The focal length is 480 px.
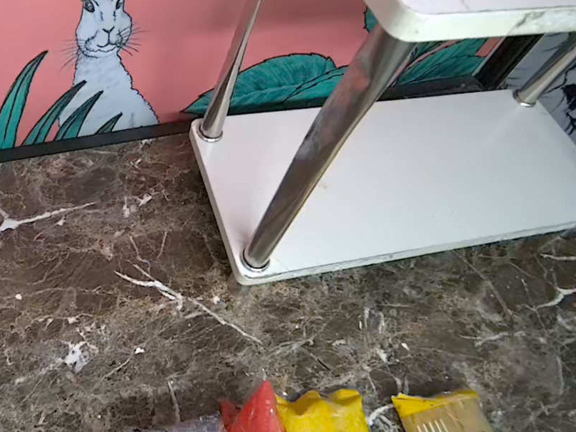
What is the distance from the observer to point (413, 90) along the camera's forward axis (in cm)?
87.7

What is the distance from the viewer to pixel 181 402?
0.46 meters

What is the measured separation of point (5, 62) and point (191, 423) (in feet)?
1.30

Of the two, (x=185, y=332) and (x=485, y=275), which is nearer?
(x=185, y=332)

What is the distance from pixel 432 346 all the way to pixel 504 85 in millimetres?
525

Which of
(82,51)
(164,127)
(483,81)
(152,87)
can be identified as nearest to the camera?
(82,51)

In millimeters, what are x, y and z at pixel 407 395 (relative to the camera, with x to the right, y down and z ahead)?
(112, 172, 550)

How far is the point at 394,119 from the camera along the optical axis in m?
0.67

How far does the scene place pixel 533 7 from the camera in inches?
11.58

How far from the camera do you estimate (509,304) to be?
0.66 meters

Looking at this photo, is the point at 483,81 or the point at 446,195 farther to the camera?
the point at 483,81

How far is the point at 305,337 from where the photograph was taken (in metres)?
0.54

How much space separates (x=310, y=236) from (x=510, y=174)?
289 mm

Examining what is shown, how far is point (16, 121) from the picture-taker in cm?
52.7

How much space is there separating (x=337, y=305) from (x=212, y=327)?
14.8cm

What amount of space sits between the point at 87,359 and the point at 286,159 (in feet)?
0.99

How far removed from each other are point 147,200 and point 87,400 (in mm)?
227

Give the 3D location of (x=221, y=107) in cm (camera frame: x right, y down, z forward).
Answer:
(-7.5, -11.0, 51.9)

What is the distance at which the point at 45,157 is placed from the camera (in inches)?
21.15

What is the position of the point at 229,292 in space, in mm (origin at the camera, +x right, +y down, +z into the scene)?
(-68, 79, 536)

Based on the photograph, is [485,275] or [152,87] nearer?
[152,87]

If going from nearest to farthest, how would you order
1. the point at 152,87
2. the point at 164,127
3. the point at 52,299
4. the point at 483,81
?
the point at 52,299
the point at 152,87
the point at 164,127
the point at 483,81

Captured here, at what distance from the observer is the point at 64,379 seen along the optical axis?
42.2 cm
